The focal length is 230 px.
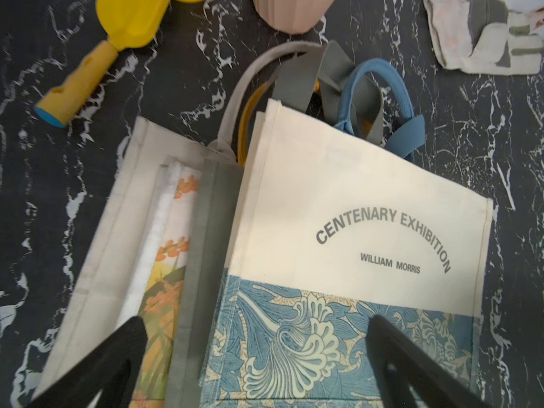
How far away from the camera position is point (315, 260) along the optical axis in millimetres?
219

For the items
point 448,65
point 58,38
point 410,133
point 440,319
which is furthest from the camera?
point 448,65

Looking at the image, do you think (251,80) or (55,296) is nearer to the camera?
(55,296)

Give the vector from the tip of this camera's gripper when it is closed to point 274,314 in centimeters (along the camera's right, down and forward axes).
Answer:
(0.7, 4.1, 10.5)

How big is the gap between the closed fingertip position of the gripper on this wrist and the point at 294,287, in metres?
0.119

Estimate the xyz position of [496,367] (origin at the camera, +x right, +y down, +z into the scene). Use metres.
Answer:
(0.339, 0.232, 0.374)

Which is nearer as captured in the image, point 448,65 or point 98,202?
point 98,202

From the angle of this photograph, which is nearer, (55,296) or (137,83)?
(55,296)

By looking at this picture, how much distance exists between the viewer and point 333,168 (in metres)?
0.226

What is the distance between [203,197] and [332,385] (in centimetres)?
20.7

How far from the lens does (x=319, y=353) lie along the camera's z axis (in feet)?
0.702

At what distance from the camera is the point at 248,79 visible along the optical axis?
290 mm

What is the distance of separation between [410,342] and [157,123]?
0.284 metres

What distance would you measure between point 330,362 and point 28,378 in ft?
0.927

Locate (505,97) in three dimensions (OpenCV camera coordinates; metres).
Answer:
(0.425, -0.182, 0.441)

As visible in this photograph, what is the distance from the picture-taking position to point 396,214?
257 mm

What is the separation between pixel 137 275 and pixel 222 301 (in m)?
0.089

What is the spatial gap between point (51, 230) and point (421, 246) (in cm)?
39.4

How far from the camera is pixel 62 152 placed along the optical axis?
22.5 centimetres

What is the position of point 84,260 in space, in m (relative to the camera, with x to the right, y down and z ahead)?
(-0.179, 0.051, 0.208)

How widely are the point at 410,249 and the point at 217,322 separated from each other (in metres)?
0.217

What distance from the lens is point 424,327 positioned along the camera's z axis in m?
0.274

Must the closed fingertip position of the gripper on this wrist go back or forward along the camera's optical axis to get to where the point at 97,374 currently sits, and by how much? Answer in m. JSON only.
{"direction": "back", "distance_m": 0.033}

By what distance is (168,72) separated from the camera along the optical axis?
10.38 inches

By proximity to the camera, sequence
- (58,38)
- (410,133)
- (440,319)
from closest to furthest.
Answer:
(58,38)
(440,319)
(410,133)

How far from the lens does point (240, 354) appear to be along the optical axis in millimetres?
188

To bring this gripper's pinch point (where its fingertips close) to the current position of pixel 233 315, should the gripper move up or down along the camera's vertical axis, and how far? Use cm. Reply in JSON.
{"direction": "down", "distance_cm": 3.7}
